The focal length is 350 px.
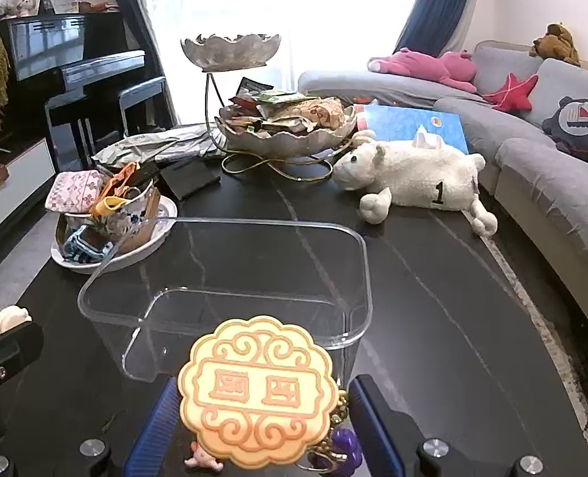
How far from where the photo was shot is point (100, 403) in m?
0.257

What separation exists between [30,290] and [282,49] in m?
2.584

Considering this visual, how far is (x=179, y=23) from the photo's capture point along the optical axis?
7.344 feet

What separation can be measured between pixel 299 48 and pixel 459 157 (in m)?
2.306

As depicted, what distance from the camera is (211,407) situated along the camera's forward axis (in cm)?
10.2

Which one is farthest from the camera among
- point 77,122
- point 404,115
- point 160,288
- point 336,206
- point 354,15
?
point 354,15

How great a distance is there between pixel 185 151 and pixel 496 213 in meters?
1.226

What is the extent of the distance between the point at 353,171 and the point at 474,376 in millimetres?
375

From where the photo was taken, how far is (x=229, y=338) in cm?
12.1

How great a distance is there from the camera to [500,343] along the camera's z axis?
322mm

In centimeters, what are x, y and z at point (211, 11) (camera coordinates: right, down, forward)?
(-58.4, -180.4, 221.9)

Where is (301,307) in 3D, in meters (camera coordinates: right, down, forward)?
(0.009, 0.075, 0.369)

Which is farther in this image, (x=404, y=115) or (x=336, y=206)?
(x=404, y=115)

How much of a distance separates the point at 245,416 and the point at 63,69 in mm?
1777

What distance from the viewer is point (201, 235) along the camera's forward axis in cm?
35.2

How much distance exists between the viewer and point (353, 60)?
2.463 m

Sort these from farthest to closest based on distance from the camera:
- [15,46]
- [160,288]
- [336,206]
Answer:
[15,46]
[336,206]
[160,288]

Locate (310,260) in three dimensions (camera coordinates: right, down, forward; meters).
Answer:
(0.017, 0.022, 0.354)

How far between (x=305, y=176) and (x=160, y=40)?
2427 mm

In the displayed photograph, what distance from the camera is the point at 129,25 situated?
2161 millimetres

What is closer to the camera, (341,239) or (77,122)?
(341,239)

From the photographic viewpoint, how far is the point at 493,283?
0.408m

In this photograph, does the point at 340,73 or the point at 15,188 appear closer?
the point at 15,188
